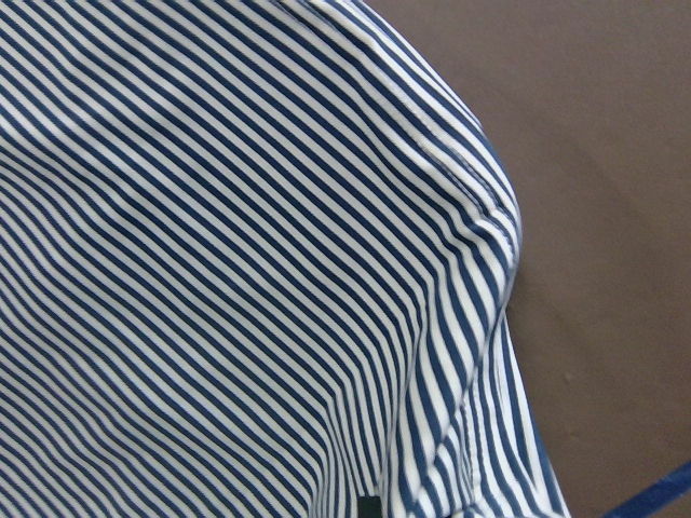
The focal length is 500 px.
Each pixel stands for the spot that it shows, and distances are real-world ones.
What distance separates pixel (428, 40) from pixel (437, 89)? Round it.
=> 0.02 meters.
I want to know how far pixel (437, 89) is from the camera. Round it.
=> 0.20 meters.
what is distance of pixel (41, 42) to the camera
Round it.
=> 0.24 meters.
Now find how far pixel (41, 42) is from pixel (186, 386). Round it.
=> 0.18 meters.
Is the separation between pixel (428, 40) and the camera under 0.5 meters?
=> Yes.
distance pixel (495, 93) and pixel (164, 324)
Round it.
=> 0.18 meters.
